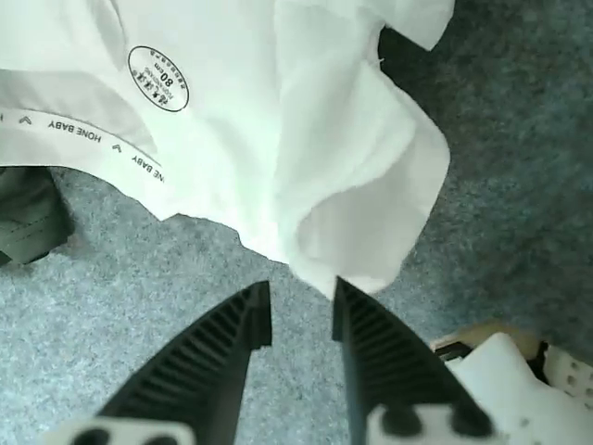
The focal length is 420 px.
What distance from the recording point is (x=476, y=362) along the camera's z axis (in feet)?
0.664

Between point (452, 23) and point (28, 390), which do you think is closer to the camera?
point (452, 23)

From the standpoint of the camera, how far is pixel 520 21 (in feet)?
0.597

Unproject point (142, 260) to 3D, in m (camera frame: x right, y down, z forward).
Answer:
(-0.089, 0.022, 0.244)

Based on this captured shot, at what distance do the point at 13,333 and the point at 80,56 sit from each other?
18.8cm

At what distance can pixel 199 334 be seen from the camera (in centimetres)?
10.5

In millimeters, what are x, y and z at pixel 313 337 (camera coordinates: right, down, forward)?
(11, 64, 235)

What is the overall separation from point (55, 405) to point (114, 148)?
18.7cm

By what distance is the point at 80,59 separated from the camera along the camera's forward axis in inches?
7.90

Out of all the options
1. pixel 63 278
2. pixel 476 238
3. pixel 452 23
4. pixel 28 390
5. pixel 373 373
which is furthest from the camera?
pixel 28 390

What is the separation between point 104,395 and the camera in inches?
10.89

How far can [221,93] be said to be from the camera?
0.202 m

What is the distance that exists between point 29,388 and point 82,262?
0.361 ft

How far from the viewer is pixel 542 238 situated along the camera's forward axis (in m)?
0.201

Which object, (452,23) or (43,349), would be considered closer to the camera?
(452,23)

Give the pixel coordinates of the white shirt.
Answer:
[361, 223]

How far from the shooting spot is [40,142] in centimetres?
22.4

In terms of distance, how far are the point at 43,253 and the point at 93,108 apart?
84mm
